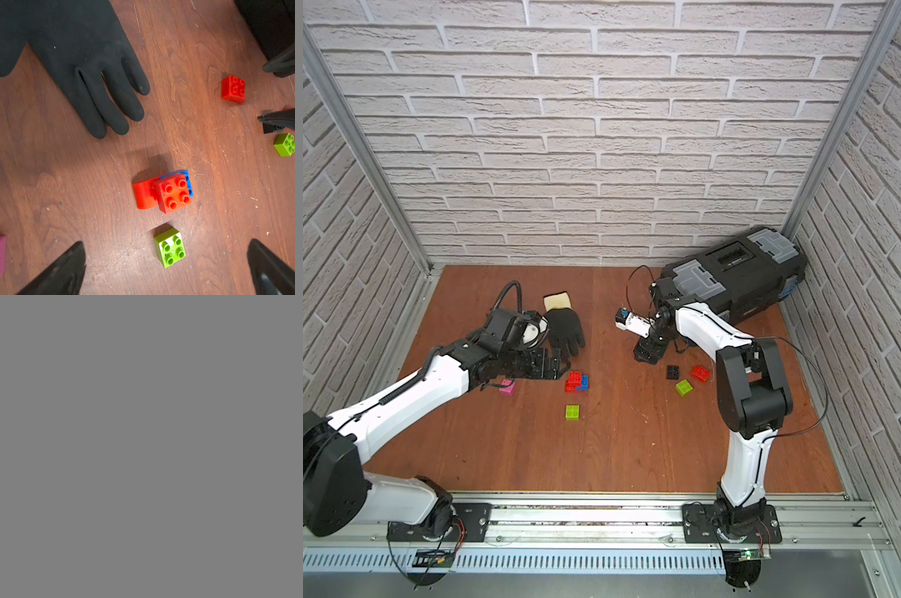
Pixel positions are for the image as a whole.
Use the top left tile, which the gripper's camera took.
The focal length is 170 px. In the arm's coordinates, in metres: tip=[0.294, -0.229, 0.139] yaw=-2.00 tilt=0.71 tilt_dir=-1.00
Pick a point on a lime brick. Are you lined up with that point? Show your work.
Lime brick: at (169, 247)
Going straight down, the gripper lands at: (126, 203)
Gap right in the picture: about 0.051 m
Gap up in the picture: about -0.051 m
Picture right, in the arm's axes = (cos(yaw), sin(yaw)) = (cos(-2.00), sin(-2.00)) = (-0.416, -0.909)
Picture up, in the arm's axes = (-sin(yaw), cos(yaw)) = (0.909, -0.416)
Move = gap right * picture right + gap up * picture up = 0.051 * (-0.416, -0.909) + (-0.051) * (0.909, -0.416) = (-0.068, -0.025) m
Goal = tip + move = (0.294, -0.229) + (-0.068, -0.025) = (0.226, -0.254) m
Distance to move = sqrt((-0.068)^2 + (-0.025)^2) = 0.072 m
Lined up (within 0.02 m)? 0.072 >= 0.02, so no
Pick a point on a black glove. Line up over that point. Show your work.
Black glove: at (63, 58)
Going straight down, the gripper lands at: (126, 203)
Gap right in the picture: about -0.074 m
Gap up in the picture: about 0.149 m
Picture right, in the arm's axes = (cos(yaw), sin(yaw)) = (cos(-2.00), sin(-2.00)) = (-0.416, -0.909)
Picture up, in the arm's axes = (-sin(yaw), cos(yaw)) = (0.909, -0.416)
Move = gap right * picture right + gap up * picture up = -0.074 * (-0.416, -0.909) + 0.149 * (0.909, -0.416) = (0.166, 0.005) m
Goal = tip + move = (0.294, -0.229) + (0.166, 0.005) = (0.460, -0.224) m
Distance to move = sqrt(0.166^2 + 0.005^2) = 0.166 m
Lined up before the move (within 0.02 m)? 0.166 >= 0.02, so no
